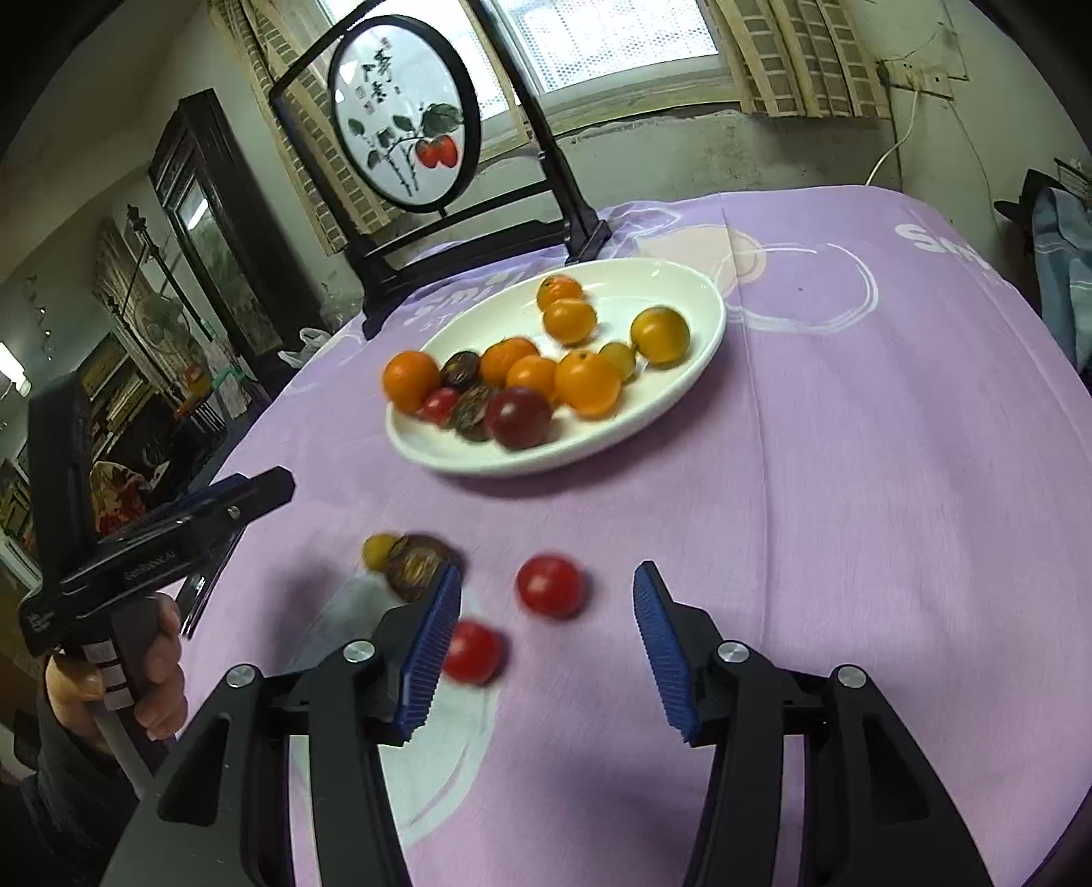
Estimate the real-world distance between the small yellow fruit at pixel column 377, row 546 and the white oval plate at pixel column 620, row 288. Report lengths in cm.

About 28.1 cm.

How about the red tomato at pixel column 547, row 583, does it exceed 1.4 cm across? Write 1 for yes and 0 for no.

1

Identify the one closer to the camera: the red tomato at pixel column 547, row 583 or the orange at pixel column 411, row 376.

The red tomato sits closer.

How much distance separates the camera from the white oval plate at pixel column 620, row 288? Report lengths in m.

0.339 m or so.

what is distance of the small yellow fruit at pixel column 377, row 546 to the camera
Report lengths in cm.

Approximately 22.4 cm.

